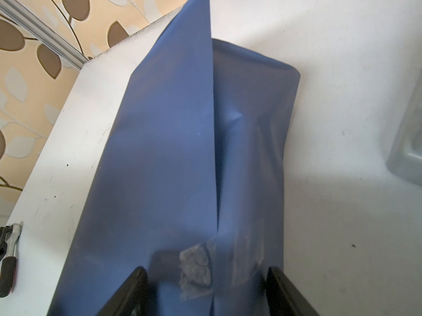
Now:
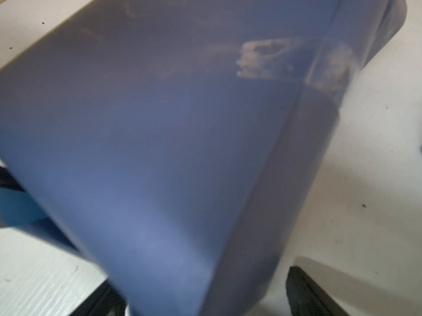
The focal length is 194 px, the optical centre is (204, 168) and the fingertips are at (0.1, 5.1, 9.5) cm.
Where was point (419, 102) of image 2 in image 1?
[370, 115]
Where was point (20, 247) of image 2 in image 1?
out of view
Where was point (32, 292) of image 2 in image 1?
out of view
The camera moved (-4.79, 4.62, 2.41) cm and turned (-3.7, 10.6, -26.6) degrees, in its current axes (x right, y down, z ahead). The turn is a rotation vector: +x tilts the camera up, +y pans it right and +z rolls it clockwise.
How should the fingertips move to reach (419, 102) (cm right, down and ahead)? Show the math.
In image 1: (370, 115)
Lens distortion: small
Without the rotation = (370, 115) rotated by (3.7, -10.6, 26.6) degrees = (325, 173)
Disparity in x = 325 − 419 = -94 px
Pixels from centre = 325 − 204 = 121 px
Depth = (focal length × move right − pixels from centre × move ahead) / disparity = (194 × (-4.79) − 121 × 2.41) / (-94) = (-929.26 − 291.61) / (-94) = -1220.87 / (-94) = 13.0 cm
Right of the camera ≈ 14.4 cm
Down from the camera ≈ -4.1 cm
Offset = (right, down, depth) − fingertips = (14.4, -4.1, 13.0) − (0.1, 5.1, 9.5) = (14.3, -9.2, 3.5) cm
Between the fingers? no
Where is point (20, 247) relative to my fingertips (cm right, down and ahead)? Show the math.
In image 1: out of view, so can't triangulate
Depth by eye ≈ 13.2 cm
Right of the camera ≈ -12.6 cm
Down from the camera ≈ 5.0 cm
Offset = (right, down, depth) − fingertips = (-12.6, 5.0, 13.2) − (0.1, 5.1, 9.5) = (-12.7, -0.1, 3.7) cm
Between the fingers? no
